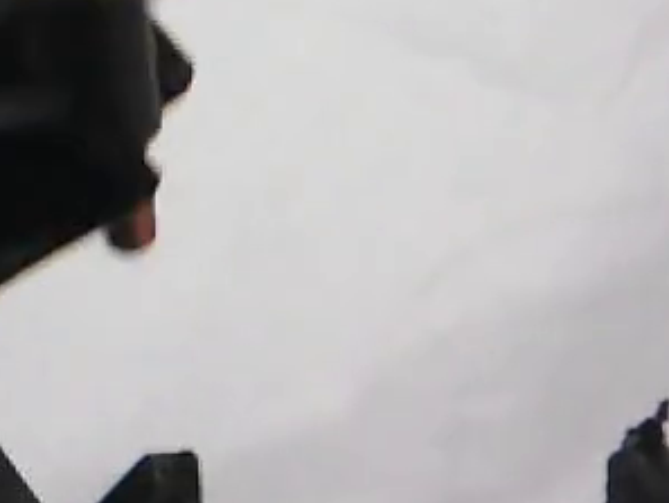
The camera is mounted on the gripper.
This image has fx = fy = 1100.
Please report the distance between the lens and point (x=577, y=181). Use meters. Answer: 0.462 meters
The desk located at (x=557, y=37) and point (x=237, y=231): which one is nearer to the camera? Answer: the desk located at (x=557, y=37)
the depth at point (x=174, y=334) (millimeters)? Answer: 590 millimeters
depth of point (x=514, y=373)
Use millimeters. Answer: 444 millimeters
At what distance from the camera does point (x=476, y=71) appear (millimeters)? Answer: 528 millimeters
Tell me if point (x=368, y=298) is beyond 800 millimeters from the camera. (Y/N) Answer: N
